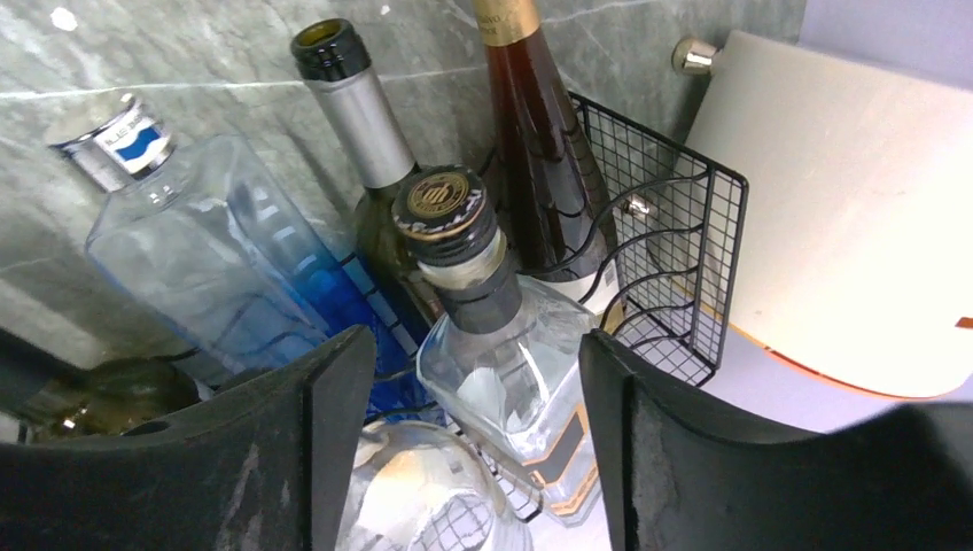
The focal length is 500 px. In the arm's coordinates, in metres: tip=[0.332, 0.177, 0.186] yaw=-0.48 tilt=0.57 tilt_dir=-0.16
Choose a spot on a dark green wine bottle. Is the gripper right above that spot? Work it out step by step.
Dark green wine bottle: pixel (72, 402)
Where the gripper would land: (445, 296)
Error right in the image: about -0.141 m
Error up in the image: about -0.073 m
Image right, in the arm's axes = (cos(yaw), sin(yaw)) = (cos(-0.48), sin(-0.48)) = (0.887, -0.462)
Image up, in the arm's axes = (-sin(yaw), cos(yaw)) = (0.462, 0.887)
Move = error right * image right + error up * image up = -0.141 * (0.887, -0.462) + (-0.073) * (0.462, 0.887) = (-0.159, 0.000) m
Target = tip + move = (0.332, 0.177) + (-0.159, 0.000) = (0.173, 0.177) m
Distance to move = sqrt((-0.159)^2 + 0.000^2) = 0.159 m
Lined up (within 0.02 m)? 0.159 >= 0.02, so no
